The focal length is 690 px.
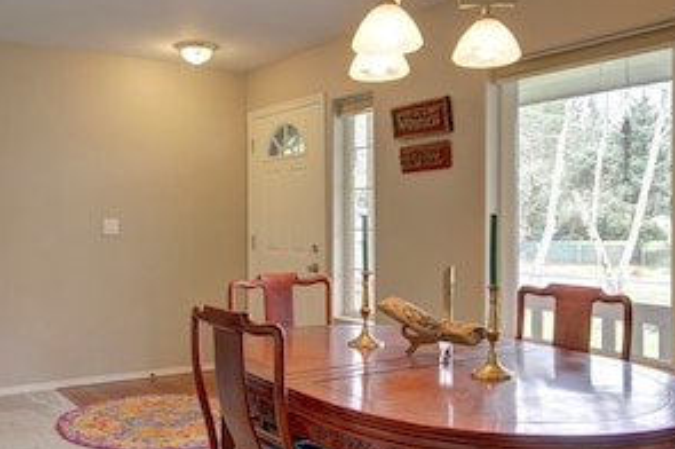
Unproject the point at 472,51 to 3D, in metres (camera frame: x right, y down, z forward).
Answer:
(0.41, -0.54, 2.25)

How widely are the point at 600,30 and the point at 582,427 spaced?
2.34 metres

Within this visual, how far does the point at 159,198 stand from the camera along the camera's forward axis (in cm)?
528

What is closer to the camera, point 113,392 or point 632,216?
point 632,216

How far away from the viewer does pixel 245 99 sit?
5.74 m

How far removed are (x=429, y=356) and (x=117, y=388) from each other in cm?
318

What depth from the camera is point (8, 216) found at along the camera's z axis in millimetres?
4549

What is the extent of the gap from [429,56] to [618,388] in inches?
104

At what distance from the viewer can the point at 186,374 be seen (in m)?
5.24

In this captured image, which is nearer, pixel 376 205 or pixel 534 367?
pixel 534 367

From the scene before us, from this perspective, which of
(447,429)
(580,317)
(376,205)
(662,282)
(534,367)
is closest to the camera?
(447,429)

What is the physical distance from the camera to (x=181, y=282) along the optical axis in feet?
17.7

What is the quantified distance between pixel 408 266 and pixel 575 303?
5.60ft

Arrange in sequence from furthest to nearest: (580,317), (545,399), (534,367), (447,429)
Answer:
(580,317) > (534,367) > (545,399) > (447,429)

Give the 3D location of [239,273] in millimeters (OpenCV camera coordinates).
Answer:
(-846, 418, 5691)

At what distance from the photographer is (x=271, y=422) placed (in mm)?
1910

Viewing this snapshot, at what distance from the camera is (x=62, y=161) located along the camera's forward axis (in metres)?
4.80

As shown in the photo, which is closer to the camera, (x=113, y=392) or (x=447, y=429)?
(x=447, y=429)

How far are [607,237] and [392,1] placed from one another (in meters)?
1.89

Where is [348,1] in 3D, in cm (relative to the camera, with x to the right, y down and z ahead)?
(4, -126, 402)

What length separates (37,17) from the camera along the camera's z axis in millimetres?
4053

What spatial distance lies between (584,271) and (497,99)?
3.34ft

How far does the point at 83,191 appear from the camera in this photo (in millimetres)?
4896
